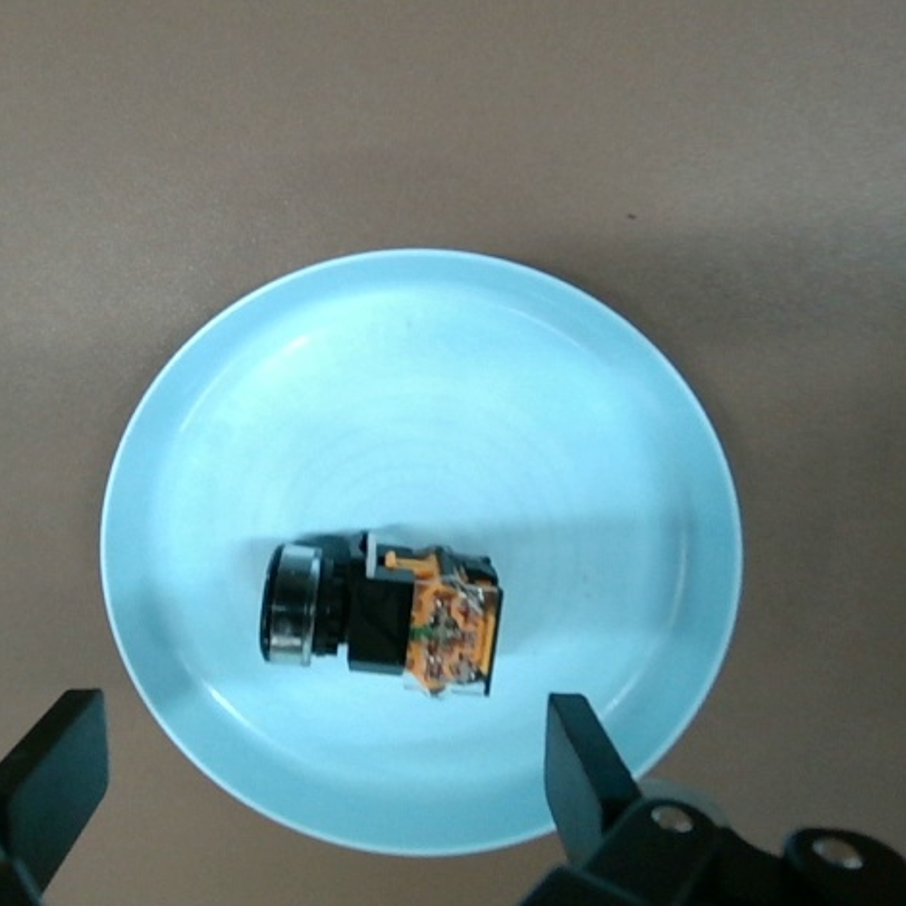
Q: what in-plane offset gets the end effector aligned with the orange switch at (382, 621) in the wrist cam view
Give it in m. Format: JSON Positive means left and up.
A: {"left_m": -0.013, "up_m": 0.011}
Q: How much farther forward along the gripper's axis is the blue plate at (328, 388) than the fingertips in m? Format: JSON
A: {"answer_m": 0.066}
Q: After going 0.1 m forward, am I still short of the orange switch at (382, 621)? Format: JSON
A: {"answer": false}
